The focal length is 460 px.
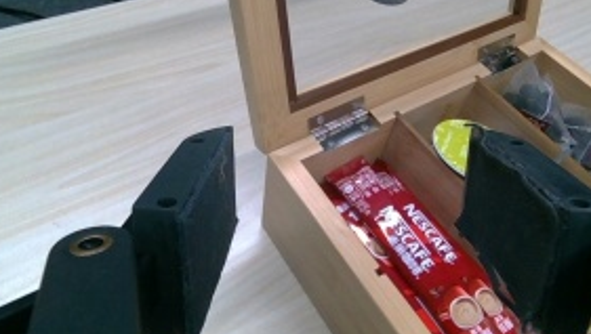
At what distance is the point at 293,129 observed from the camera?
0.779ft

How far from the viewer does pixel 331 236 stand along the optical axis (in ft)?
0.687

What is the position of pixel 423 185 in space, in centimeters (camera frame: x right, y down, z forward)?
(7.4, 1.1, 26.0)

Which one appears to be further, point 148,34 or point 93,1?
point 93,1

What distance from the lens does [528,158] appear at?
86mm

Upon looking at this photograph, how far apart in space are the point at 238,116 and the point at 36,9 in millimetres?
1312

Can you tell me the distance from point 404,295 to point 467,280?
3.3 cm

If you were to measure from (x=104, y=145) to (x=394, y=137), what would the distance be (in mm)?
196

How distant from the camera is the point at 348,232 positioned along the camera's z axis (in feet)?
0.691

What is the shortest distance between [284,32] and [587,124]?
207 mm

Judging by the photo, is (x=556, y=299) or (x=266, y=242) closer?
(x=556, y=299)

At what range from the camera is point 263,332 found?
254mm

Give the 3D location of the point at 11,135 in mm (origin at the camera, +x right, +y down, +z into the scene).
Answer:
(-193, -22, 316)

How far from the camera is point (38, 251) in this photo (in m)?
0.270

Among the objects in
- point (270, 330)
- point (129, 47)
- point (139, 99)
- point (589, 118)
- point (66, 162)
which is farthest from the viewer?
point (129, 47)

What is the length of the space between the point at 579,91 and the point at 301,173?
20.8cm

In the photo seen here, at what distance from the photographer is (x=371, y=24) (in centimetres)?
24.7

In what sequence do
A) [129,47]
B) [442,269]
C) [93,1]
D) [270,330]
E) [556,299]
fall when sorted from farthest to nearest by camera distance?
1. [93,1]
2. [129,47]
3. [270,330]
4. [442,269]
5. [556,299]

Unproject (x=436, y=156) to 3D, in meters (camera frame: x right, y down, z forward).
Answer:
(0.076, -0.006, 0.243)

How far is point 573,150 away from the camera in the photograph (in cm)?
27.8

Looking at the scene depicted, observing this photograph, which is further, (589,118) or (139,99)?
(139,99)

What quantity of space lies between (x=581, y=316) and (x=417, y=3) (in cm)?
22.2

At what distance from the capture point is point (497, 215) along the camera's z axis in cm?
8.8
